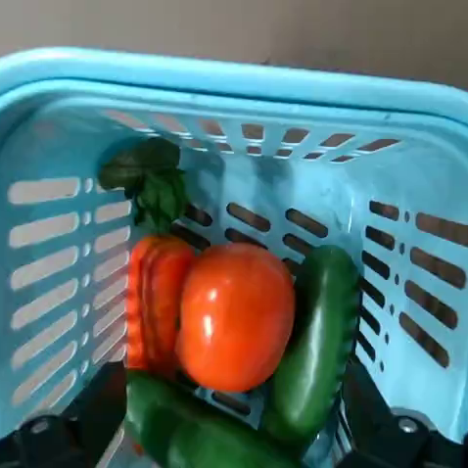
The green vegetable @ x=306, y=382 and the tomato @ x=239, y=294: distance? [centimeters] 8.1 centimeters
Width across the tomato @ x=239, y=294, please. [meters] 0.065 meters
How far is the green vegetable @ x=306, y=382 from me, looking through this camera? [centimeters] 24.1 centimeters
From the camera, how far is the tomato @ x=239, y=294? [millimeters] 209 millimeters
